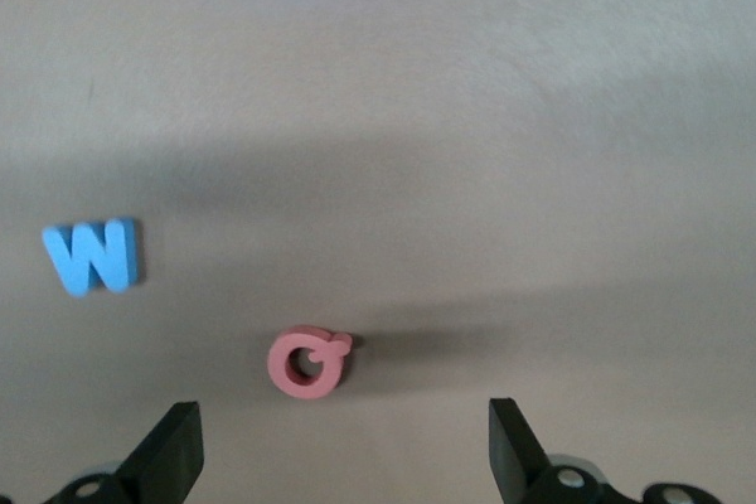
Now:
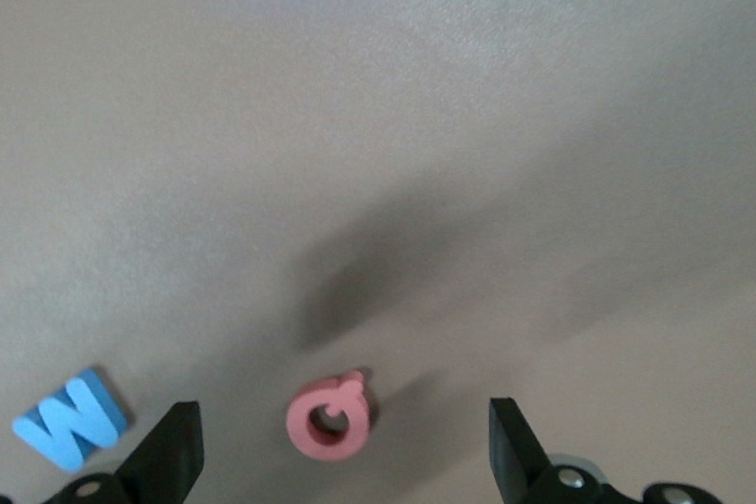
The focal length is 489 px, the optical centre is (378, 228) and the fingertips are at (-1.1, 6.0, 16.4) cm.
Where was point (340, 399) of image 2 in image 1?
[325, 351]
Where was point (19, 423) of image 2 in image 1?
[50, 233]
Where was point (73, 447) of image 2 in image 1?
[84, 276]
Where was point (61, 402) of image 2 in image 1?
[94, 234]
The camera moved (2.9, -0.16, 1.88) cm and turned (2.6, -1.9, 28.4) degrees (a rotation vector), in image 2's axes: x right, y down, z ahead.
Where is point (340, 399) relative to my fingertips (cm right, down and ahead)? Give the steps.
In image 1: (325, 351)
Lens distortion: small
Without the rotation = (325, 351) rotated by (-2.6, 1.9, -28.4) degrees = (411, 381)
Shift in x = 411 - 340 = 71 px
Pixels from centre = 411 - 378 = 33 px
Depth = (focal length * move right - pixels from centre * move ahead) / shift = (489 * 2.9 - 33 * 1.88) / 71 = (1418.1 - 62.04) / 71 = 1356.06 / 71 = 19.1 cm
Right of the camera = (x - centre x) * depth / focal length = (340 - 378) * 19.1 / 489 = -1.5 cm
Down from the camera = (y - centre y) * depth / focal length = (399 - 228) * 19.1 / 489 = 6.7 cm
From the fingertips = (right, down, depth) - fingertips = (-1.5, 6.7, 19.1) - (-1.1, 6.0, 16.4) = (-0.4, 0.7, 2.7) cm
Is that point where the fingertips would close? no
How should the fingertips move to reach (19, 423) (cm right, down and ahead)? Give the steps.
In image 1: (50, 233)
Lens distortion: small
Without the rotation = (50, 233) rotated by (-2.6, 1.9, -28.4) degrees = (116, 404)
Shift in x = 116 - 19 = 97 px
Pixels from centre = 116 - 378 = -262 px
Depth = (focal length * move right - pixels from centre * move ahead) / shift = (489 * 2.9 - (-262) * 1.88) / 97 = (1418.1 - (-492.56)) / 97 = 1910.66 / 97 = 19.7 cm
Right of the camera ≈ -14.6 cm
Down from the camera ≈ 8.0 cm
From the fingertips = (right, down, depth) - fingertips = (-14.6, 8.0, 19.7) - (-1.1, 6.0, 16.4) = (-13.5, 2.0, 3.3) cm
Is that point where the fingertips would close? no
